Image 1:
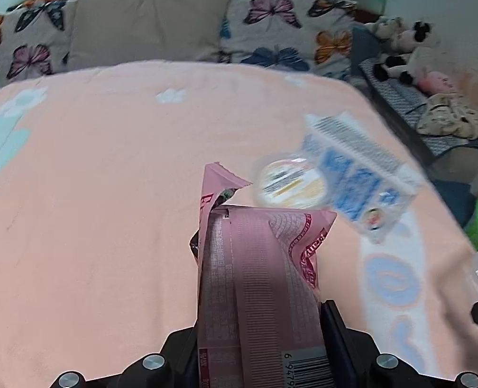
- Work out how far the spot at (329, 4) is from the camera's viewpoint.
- ~98.9 cm
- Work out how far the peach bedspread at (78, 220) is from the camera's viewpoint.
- ~21.9 cm
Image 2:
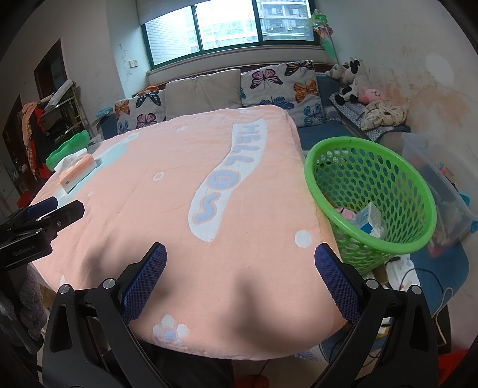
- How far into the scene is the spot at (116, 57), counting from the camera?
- ~109.2 cm
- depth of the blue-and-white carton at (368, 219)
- ~27.6 cm
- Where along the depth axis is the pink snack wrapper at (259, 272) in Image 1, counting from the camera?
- ~10.1 cm
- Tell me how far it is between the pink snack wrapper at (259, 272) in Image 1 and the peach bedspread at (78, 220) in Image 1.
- ~18.6 cm
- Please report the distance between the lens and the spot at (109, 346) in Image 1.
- ~15.2 cm
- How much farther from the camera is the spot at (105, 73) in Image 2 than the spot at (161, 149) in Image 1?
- 86.1 cm
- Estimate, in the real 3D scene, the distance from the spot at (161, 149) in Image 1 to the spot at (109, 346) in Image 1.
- ~20.3 cm
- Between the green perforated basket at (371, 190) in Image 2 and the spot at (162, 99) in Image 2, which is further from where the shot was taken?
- the spot at (162, 99) in Image 2
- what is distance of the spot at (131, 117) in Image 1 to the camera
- ~33.9 cm
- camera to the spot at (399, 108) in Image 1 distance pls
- ~105.9 cm
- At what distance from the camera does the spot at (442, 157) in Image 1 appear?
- ~86.4 cm
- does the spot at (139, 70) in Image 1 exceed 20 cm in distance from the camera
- yep
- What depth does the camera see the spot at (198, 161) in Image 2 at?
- ~37.3 cm
